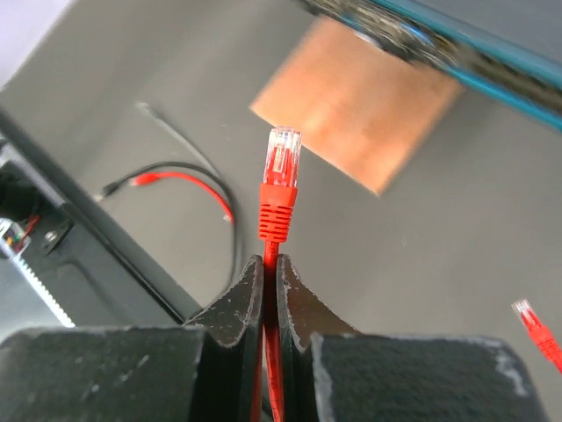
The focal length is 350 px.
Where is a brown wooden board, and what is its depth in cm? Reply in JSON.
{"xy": [363, 107], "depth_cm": 47.1}
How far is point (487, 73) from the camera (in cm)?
18.3
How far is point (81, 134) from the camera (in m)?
0.596
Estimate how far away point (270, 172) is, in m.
0.131
